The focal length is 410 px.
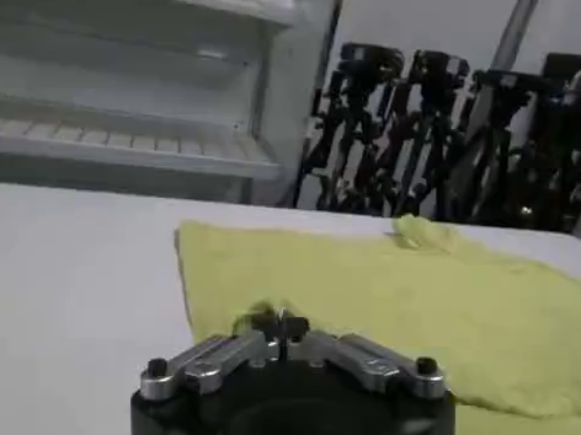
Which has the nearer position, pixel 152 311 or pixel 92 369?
pixel 92 369

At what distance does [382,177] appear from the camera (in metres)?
1.265

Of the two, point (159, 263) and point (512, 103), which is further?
point (512, 103)

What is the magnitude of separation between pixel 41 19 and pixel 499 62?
1.693 metres

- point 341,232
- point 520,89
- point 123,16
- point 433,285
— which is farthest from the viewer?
point 520,89

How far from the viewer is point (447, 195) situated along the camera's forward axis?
1545mm

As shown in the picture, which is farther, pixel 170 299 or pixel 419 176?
pixel 419 176

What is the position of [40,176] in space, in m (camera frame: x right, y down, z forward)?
(-0.745, -0.123, 1.144)

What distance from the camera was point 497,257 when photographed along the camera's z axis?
579mm

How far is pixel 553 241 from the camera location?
70.6cm

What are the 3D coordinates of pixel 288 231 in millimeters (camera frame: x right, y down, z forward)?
(-3, 18, 502)

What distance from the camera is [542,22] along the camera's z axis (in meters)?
1.757

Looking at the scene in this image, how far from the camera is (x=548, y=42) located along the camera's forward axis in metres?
1.810

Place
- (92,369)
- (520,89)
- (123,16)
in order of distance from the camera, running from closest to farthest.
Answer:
1. (92,369)
2. (123,16)
3. (520,89)

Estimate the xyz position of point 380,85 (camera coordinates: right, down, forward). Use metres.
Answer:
(0.232, -0.343, 1.083)

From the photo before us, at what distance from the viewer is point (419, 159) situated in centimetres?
143.9

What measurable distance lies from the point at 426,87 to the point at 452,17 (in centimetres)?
54.2

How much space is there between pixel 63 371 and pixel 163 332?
0.233ft

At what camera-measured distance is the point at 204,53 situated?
3.947 feet

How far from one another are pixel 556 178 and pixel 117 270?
4.968 ft

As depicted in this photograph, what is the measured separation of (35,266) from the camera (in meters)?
0.322

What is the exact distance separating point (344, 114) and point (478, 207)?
1.751 ft

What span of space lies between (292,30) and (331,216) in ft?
2.100
